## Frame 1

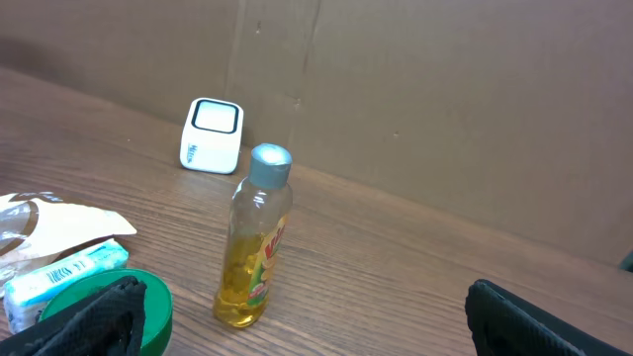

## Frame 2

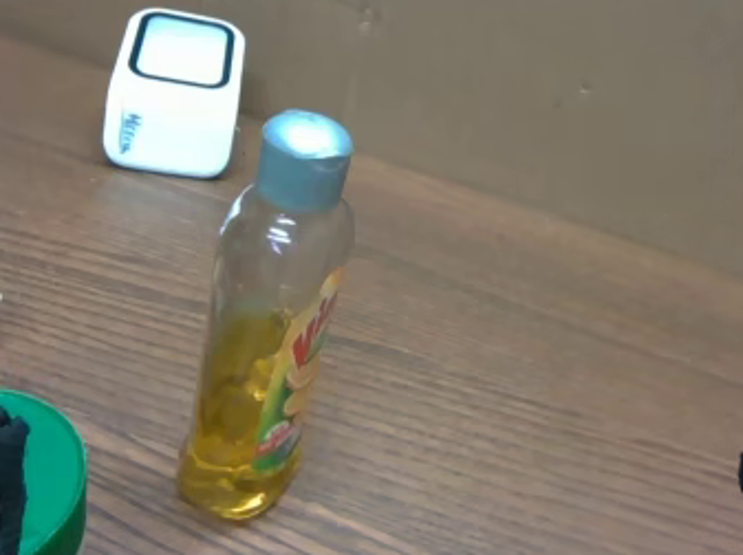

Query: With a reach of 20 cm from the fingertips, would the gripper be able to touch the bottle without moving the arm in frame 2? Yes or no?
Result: Yes
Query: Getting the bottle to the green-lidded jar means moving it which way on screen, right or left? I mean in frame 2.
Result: Left
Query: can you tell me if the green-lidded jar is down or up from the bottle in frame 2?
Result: Down
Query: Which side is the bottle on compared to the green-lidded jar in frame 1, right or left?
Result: Right
